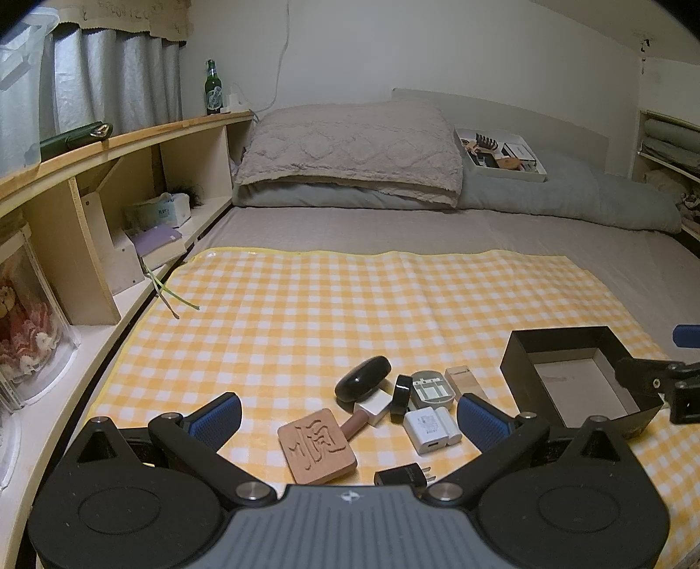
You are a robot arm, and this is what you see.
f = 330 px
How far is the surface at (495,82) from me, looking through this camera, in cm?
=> 99.9
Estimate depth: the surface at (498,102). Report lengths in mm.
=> 1042
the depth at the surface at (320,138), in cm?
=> 87.2
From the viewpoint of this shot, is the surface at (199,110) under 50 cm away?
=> no
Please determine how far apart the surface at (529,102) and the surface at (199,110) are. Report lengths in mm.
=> 1410
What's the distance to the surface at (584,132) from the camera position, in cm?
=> 107.5
